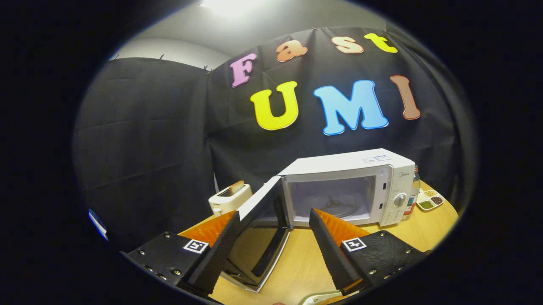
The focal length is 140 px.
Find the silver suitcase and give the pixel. The camera can't see the silver suitcase from here.
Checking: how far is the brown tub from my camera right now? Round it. This photo doesn't show any brown tub.
